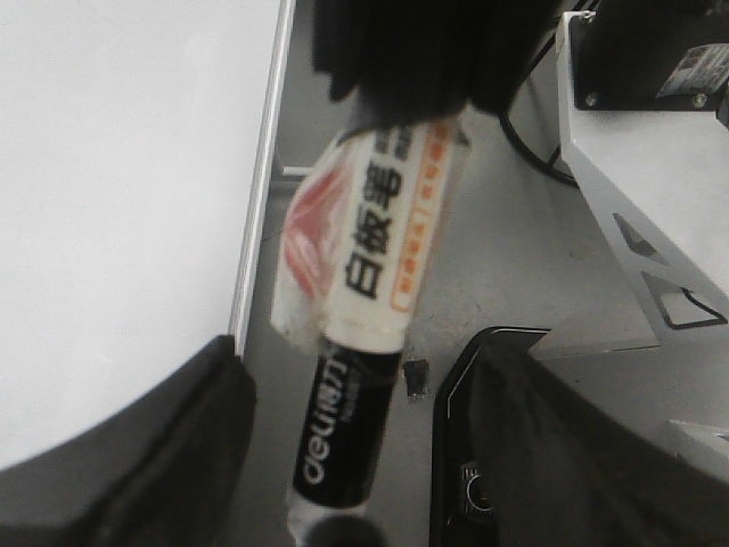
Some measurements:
farthest of point <101, 464> and point <580, 295>:
point <580, 295>
camera depth of point <686, 76> (cm):
36.8
point <686, 21>/point <342, 359> closer to camera:
point <342, 359>
line length point <580, 295> to point <342, 359> (cm):
115.1
